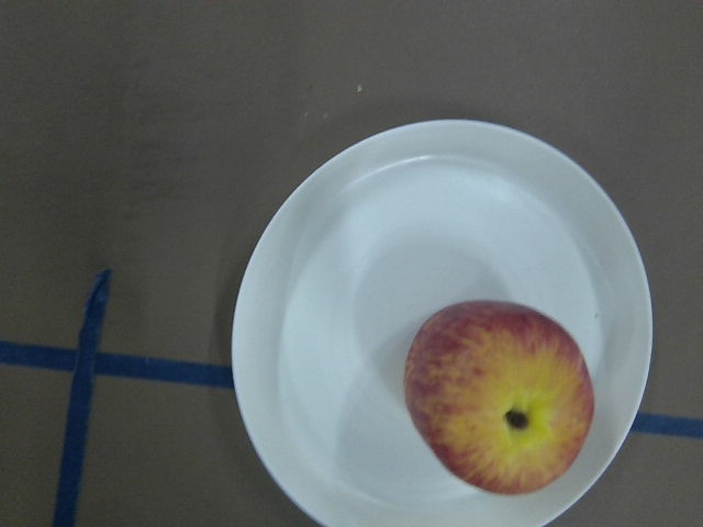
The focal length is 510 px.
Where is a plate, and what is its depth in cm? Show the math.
Pixel: (363, 331)
Edge pixels: (233, 323), (651, 323)
Apparent span = 651 - 233 = 418 px
Real span ~ 19.8 cm
Depth = focal length * real span / apparent span = 510 * 19.8 / 418 = 24.2 cm
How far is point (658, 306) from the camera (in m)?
0.25
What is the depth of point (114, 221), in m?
0.22
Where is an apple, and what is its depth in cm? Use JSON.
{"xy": [499, 396], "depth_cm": 20.8}
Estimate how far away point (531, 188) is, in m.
0.24
